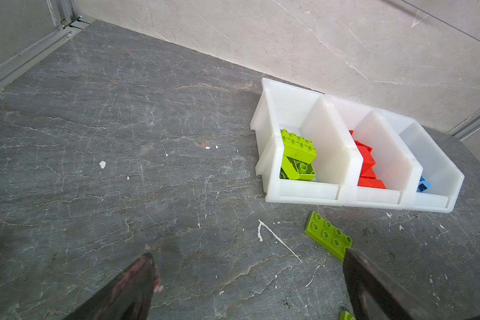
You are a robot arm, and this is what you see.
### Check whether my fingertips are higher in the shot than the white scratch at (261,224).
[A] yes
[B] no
B

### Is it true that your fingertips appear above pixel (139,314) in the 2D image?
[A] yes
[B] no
A

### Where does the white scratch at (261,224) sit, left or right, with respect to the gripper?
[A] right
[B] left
A

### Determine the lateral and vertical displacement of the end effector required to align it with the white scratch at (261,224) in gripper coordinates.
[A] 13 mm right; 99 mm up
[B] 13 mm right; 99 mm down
B

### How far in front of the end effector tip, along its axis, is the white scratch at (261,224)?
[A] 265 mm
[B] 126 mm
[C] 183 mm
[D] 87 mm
B

